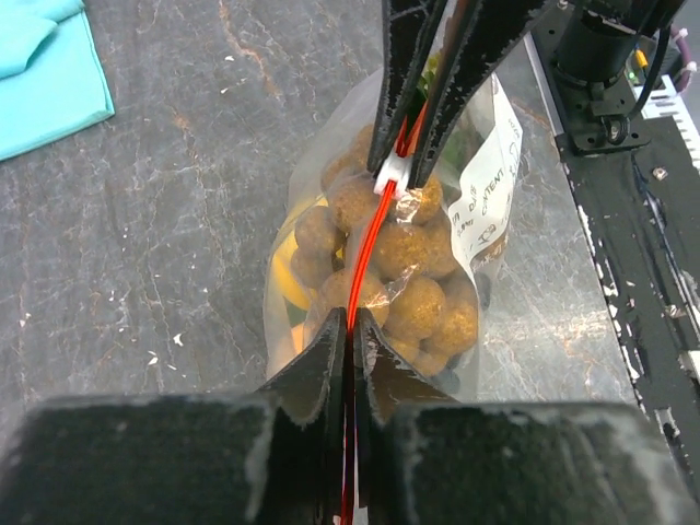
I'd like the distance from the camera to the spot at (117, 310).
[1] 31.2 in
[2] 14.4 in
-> 2
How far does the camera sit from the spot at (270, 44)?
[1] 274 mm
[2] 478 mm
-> 2
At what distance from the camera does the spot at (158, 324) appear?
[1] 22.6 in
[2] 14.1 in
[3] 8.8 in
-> 2
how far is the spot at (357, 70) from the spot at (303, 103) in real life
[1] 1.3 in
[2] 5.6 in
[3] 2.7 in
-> 3
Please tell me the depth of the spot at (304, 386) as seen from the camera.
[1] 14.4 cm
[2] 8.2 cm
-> 2
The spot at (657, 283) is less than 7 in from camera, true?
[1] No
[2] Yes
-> 1
